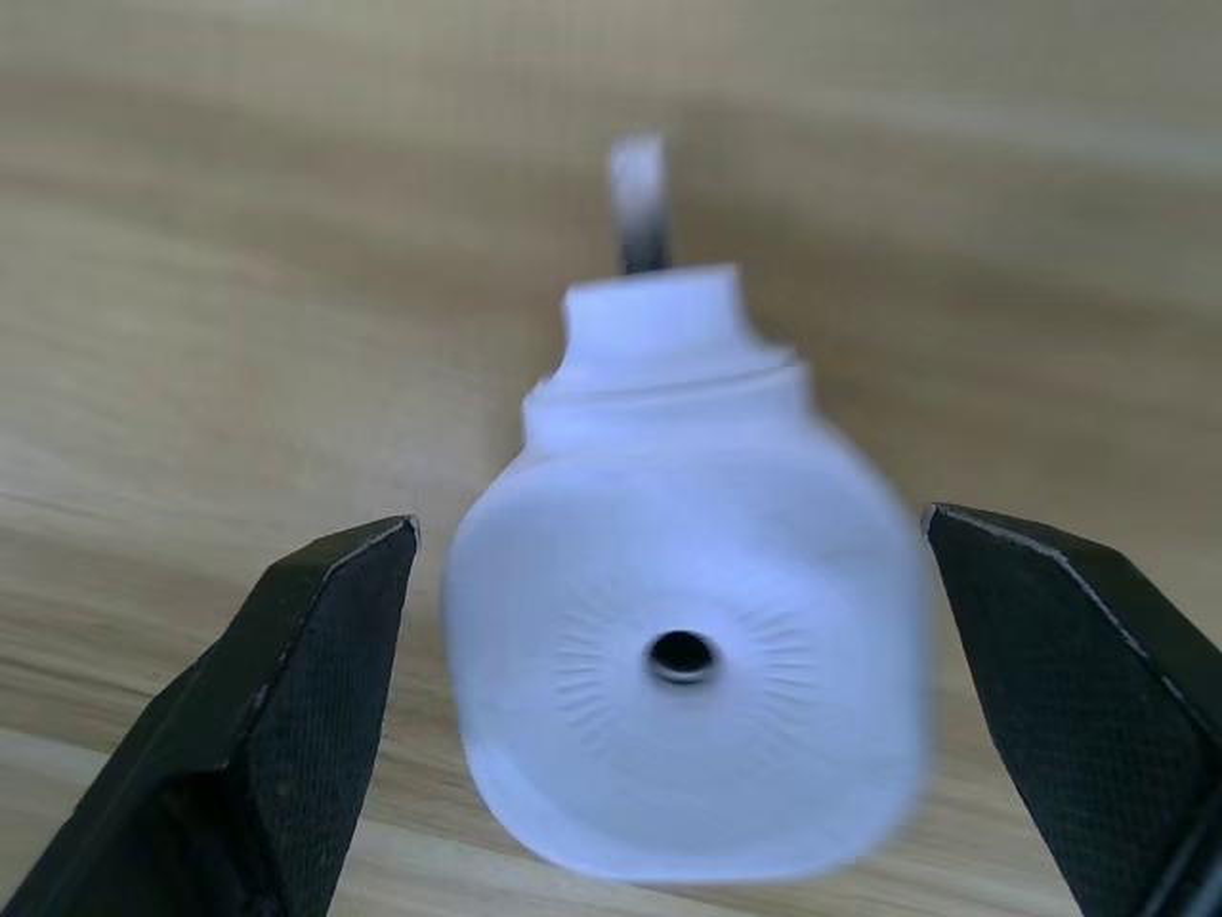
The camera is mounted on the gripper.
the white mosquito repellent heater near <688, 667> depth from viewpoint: 8.5cm.
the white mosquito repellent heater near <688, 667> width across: 4.8cm.
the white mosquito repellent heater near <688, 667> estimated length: 7.1cm.
